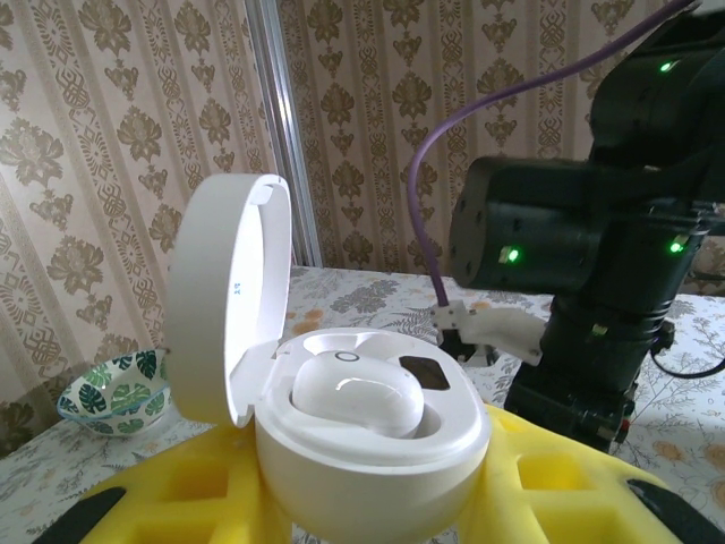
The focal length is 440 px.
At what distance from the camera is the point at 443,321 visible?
0.985 feet

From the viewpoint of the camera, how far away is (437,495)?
70mm

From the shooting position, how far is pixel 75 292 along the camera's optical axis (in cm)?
53.8

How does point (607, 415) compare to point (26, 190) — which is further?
point (26, 190)

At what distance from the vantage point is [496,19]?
0.619 metres

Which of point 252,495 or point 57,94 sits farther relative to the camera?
point 57,94

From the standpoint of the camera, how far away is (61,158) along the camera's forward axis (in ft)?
1.688

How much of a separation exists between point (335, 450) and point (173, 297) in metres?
0.037

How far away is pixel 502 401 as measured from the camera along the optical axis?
448 millimetres

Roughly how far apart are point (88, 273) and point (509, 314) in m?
0.512

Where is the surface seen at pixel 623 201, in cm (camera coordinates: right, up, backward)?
(12.6, 3.5, -21.4)

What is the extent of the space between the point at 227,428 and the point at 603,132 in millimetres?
247

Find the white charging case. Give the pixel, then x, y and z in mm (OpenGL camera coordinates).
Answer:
(374, 452), at (1, -28, -69)

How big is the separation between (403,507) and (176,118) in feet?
2.296

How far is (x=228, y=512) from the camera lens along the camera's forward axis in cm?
6.4

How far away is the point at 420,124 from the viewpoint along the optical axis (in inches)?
28.60

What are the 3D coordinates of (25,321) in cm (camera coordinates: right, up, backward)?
(-38.4, -5.5, -49.2)

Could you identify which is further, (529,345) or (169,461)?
(529,345)
